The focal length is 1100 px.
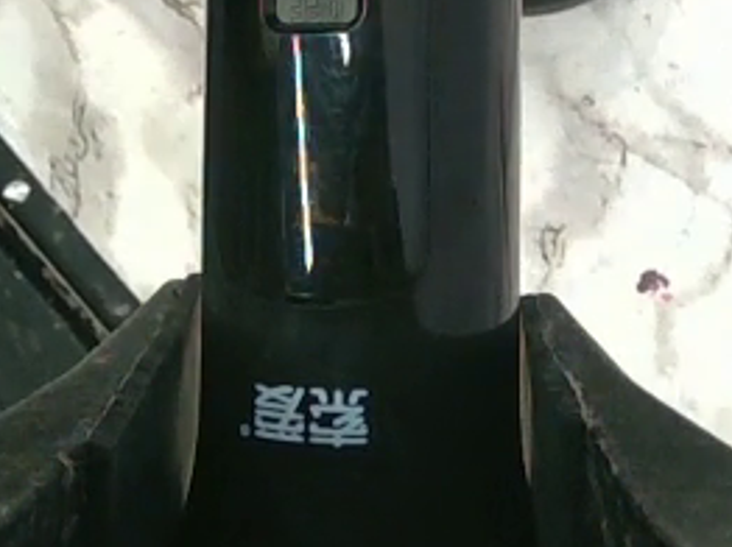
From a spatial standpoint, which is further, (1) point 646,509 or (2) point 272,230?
(2) point 272,230

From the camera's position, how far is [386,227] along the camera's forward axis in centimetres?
11.2

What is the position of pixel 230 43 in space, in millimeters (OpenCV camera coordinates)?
(-14, -24, 115)

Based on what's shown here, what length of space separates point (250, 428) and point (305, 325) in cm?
1.3

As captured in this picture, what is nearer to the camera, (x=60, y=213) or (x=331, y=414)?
(x=331, y=414)

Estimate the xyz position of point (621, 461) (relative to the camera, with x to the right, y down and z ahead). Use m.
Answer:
(0.020, 0.015, 0.088)

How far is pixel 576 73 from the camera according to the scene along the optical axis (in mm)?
330

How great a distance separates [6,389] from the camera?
1.324 feet

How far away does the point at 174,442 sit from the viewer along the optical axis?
0.12m

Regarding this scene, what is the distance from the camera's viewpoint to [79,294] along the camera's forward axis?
390 mm

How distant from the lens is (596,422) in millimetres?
96

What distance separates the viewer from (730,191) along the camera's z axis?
12.96 inches

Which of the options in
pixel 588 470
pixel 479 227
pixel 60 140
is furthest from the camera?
pixel 60 140

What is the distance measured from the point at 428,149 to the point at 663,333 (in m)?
0.25

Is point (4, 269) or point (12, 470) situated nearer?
point (12, 470)

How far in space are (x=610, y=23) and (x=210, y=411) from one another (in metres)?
0.24

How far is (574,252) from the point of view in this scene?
0.34 meters

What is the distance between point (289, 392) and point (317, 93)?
0.102 feet

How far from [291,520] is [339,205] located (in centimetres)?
3.3

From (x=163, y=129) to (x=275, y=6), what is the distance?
261mm

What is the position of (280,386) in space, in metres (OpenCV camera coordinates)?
(-0.009, 0.012, 0.116)

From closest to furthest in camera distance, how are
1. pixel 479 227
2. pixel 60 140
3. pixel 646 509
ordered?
pixel 646 509, pixel 479 227, pixel 60 140

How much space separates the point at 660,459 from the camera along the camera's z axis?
8.8cm
